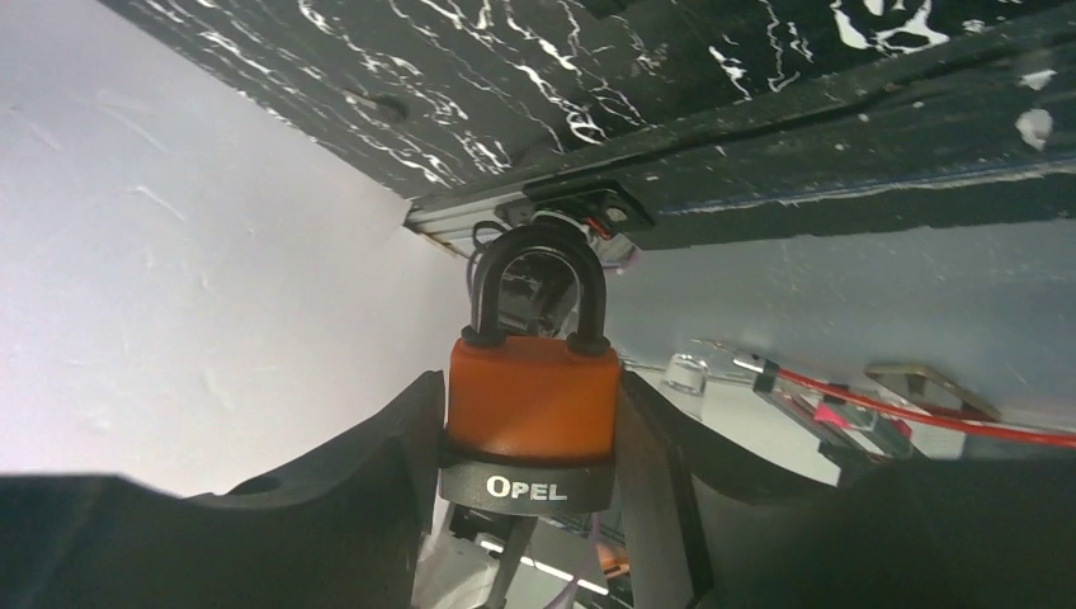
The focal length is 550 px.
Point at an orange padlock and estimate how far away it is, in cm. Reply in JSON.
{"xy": [532, 386], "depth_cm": 13.3}
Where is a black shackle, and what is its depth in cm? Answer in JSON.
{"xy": [547, 240], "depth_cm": 13.5}
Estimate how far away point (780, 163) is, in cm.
37.7
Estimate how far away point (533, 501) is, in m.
0.138
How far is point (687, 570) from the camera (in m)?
0.072
